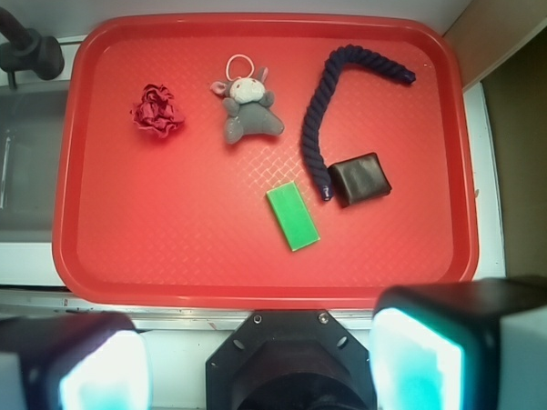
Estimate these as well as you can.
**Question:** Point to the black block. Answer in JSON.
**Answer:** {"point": [359, 178]}

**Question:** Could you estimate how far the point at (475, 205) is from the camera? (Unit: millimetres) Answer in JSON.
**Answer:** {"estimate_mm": 300}

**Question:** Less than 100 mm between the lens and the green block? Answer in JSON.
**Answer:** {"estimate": false}

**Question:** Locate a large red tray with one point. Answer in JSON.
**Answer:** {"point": [169, 251]}

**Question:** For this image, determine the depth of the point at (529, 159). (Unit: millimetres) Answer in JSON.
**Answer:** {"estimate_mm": 283}

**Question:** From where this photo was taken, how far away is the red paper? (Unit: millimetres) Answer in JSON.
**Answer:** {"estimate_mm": 272}

